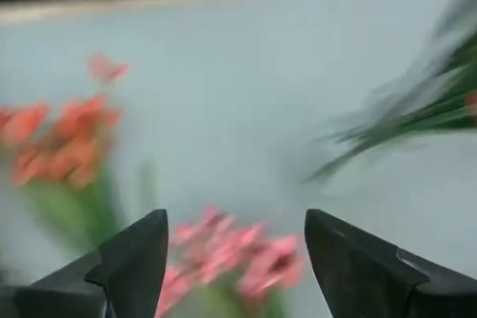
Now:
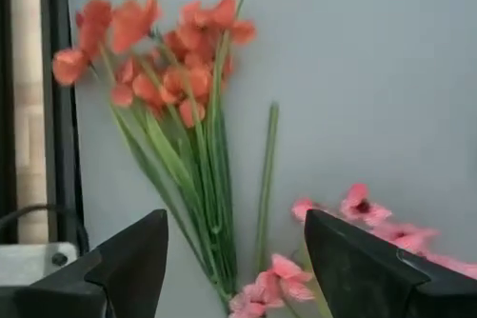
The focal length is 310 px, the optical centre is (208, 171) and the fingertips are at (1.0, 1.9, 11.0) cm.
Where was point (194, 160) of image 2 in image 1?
[91, 211]
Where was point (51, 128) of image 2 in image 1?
out of view
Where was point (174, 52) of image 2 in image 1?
[62, 138]
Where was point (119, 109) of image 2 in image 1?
[21, 186]
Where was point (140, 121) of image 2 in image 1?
[41, 192]
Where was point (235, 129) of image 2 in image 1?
[121, 183]
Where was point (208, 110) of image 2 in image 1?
[96, 174]
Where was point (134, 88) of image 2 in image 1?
[29, 168]
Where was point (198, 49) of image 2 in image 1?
[81, 134]
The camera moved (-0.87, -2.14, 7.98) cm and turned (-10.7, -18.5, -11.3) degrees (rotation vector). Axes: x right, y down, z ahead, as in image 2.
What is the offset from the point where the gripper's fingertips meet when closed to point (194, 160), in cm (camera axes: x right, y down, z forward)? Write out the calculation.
Same point in image 1: (91, 211)
Lens distortion: small
Without the rotation = (91, 211) rotated by (10.7, 18.5, 11.3) degrees = (196, 139)
Disparity in y = 139 - 160 = -21 px
Pixels from centre = 139 - 171 = -32 px
Depth = (focal length × move down - pixels from centre × move ahead) / disparity = (310 × (-2.14) - (-32) × 7.98) / (-21) = (-663.4 - (-255.36)) / (-21) = -408.04 / (-21) = 19.4 cm
Right of the camera = (x - centre x) × depth / focal length = (194 - 208) × 19.4 / 310 = -0.9 cm
Down from the camera = (y - centre y) × depth / focal length = (160 - 171) × 19.4 / 310 = -0.7 cm
Offset = (right, down, depth) - fingertips = (-0.9, -0.7, 19.4) - (1.0, 1.9, 11.0) = (-1.9, -2.6, 8.4) cm
Would the fingertips close on that exact spot? no
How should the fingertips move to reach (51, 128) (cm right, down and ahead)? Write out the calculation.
Same point in image 1: out of view, so can't triangulate
Depth ≈ 21.8 cm
Right of the camera = (x - centre x) × depth / focal length = (51 - 208) × 21.8 / 310 = -11.0 cm
Down from the camera = (y - centre y) × depth / focal length = (128 - 171) × 21.8 / 310 = -3.0 cm
Offset = (right, down, depth) - fingertips = (-11.0, -3.0, 21.8) - (1.0, 1.9, 11.0) = (-12.0, -4.9, 10.8) cm
Would the fingertips close on that exact spot? no
